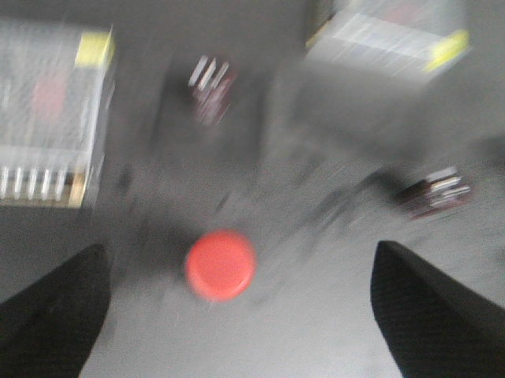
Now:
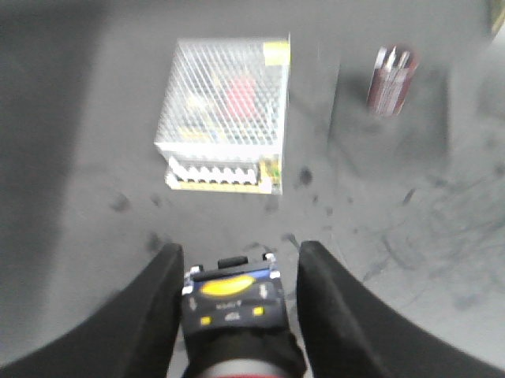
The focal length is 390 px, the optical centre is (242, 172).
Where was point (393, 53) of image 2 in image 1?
[213, 63]
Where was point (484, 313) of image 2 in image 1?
[271, 310]
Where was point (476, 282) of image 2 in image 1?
[268, 283]
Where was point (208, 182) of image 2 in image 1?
[8, 191]
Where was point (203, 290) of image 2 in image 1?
out of view
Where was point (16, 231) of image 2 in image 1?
out of view
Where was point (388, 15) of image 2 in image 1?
[222, 10]
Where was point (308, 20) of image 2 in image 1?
[141, 5]
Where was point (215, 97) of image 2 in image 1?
[15, 95]
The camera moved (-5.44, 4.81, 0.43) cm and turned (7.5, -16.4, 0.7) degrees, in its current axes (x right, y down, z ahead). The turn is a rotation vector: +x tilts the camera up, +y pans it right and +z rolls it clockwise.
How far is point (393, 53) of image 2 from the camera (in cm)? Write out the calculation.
Same point in image 1: (213, 63)
Lens distortion: small
Without the rotation = (213, 63) rotated by (-7.5, 16.4, -0.7) degrees = (324, 115)
Shift in x = 324 - 393 = -69 px
Pixels from centre = 324 - 242 = 82 px
Depth = (focal length * move right - pixels from centre * move ahead) / shift = (390 * (-5.44) - 82 * 0.43) / (-69) = (-2121.6 - 35.26) / (-69) = -2156.86 / (-69) = 31.3 cm
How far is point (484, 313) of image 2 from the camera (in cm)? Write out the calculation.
Same point in image 1: (271, 310)
Lens distortion: small
Without the rotation = (271, 310) rotated by (-7.5, 16.4, -0.7) degrees = (397, 382)
Shift in x = 397 - 484 = -87 px
Pixels from centre = 397 - 242 = 155 px
Depth = (focal length * move right - pixels from centre * move ahead) / shift = (390 * (-5.44) - 155 * 0.43) / (-87) = (-2121.6 - 66.65) / (-87) = -2188.25 / (-87) = 25.2 cm
